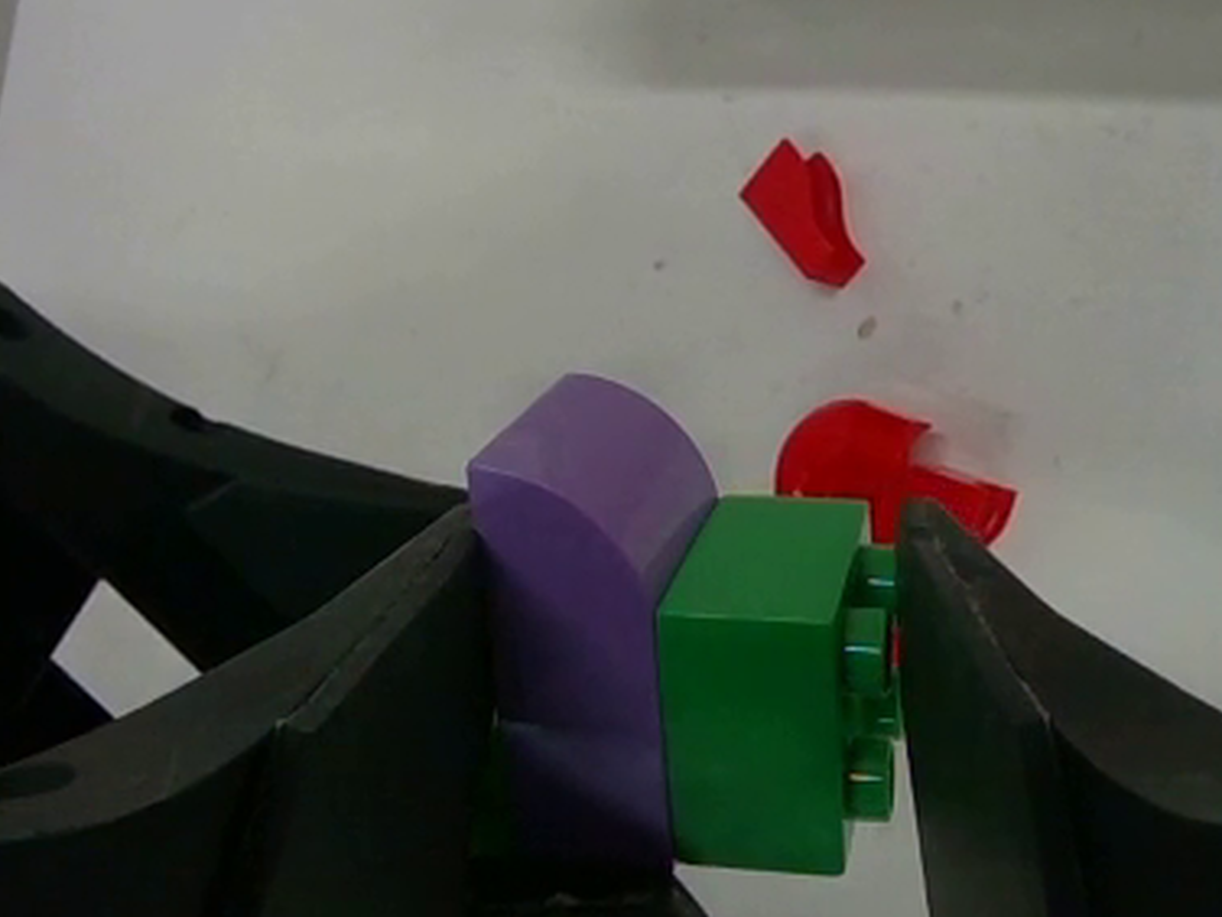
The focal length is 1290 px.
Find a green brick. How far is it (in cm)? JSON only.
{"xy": [778, 612], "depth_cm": 13.1}
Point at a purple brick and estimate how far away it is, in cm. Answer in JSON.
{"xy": [589, 492], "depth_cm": 13.4}
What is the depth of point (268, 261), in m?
0.470
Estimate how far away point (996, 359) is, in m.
0.287
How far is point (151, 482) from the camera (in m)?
0.195
